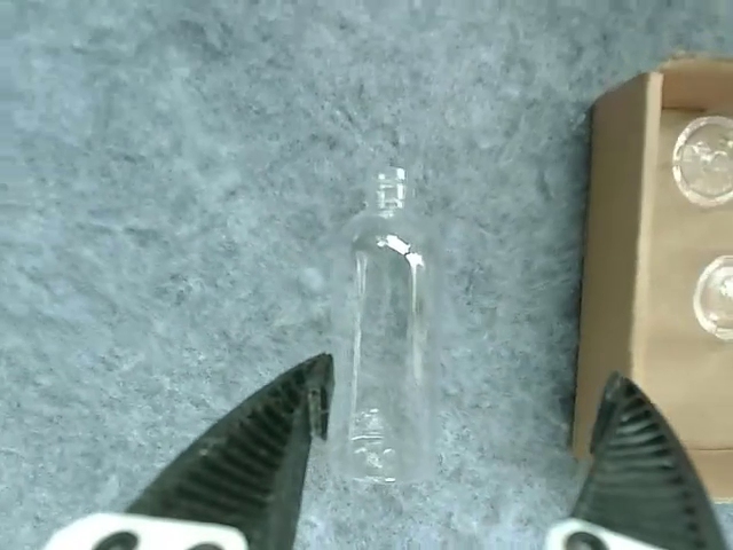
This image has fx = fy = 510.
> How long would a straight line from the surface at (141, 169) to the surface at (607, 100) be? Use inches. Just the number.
7.1
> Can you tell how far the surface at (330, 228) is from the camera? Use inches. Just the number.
8.2
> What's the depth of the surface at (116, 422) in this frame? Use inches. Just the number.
8.2
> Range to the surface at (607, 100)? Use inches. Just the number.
7.8
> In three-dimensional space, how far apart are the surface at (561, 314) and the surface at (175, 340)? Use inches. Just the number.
6.3
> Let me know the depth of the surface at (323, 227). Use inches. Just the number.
8.2
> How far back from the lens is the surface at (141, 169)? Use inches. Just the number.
7.8
